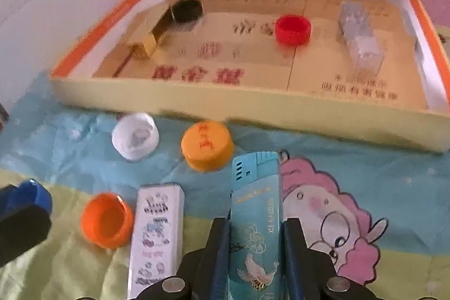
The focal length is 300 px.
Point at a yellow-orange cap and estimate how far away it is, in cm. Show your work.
Pixel: (206, 144)
Opposite edges: (183, 154), (231, 138)
Size in the image = √((231 − 183)² + (154 − 138)²) = 51 px
True size ≈ 2.9 cm
Distance = focal length × true size / size in the image = 300 × 2.9 / 51 = 17.1 cm
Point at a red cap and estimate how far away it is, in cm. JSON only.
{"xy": [292, 30], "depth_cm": 24.1}
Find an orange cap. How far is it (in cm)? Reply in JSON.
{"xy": [106, 219], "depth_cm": 15.0}
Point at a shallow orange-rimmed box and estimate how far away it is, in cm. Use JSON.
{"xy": [433, 129], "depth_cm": 15.1}
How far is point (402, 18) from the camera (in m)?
0.262
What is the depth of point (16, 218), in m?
0.093
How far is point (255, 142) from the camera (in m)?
0.176
